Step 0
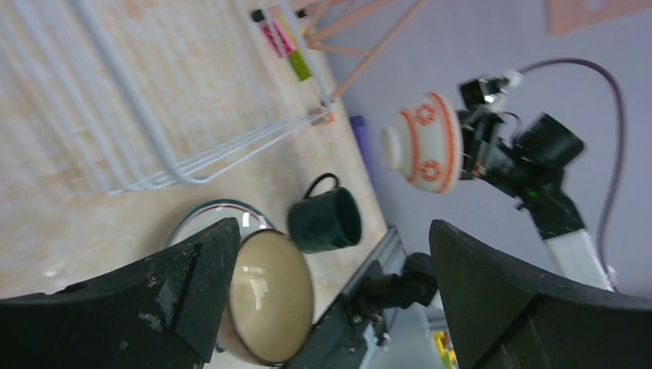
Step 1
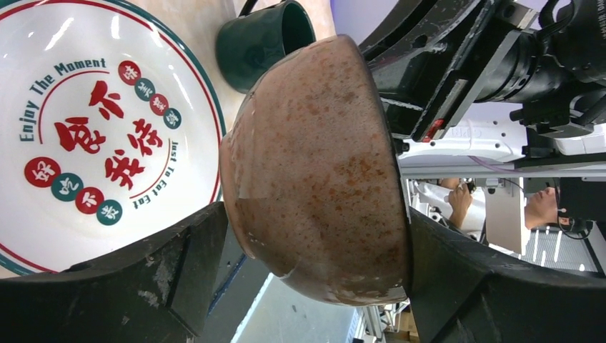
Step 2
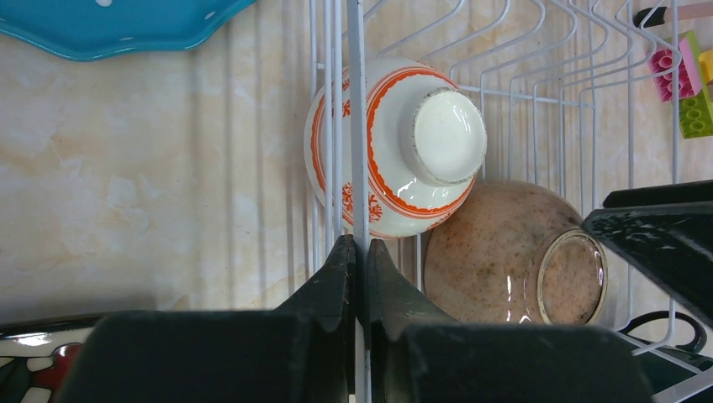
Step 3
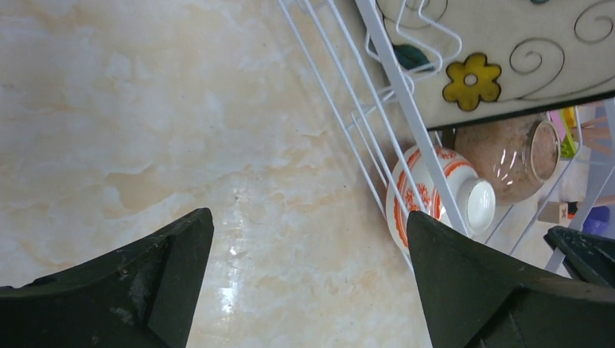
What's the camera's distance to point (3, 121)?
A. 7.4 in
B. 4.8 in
A

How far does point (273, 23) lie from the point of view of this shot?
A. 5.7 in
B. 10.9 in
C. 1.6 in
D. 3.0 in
B

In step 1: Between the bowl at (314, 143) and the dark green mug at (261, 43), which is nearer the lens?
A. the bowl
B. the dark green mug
A

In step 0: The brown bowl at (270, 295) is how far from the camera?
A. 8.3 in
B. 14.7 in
B

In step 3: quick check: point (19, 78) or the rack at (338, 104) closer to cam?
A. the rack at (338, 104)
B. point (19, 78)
B

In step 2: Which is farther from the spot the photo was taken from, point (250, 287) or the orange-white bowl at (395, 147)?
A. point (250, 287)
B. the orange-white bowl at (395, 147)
A

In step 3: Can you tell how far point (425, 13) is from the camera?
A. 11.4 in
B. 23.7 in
A

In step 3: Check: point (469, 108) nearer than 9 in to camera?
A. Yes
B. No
B

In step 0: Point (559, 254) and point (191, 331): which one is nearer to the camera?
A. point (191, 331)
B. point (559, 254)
A

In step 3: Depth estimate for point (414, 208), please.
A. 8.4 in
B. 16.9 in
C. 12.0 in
C

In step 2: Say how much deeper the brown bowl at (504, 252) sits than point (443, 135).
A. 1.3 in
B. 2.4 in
A

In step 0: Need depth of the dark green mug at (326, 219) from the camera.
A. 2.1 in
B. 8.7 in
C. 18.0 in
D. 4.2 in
C

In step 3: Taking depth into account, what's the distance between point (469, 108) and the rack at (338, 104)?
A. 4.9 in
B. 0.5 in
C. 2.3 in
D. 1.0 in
A

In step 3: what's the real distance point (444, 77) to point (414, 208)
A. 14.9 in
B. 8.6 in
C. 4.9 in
C

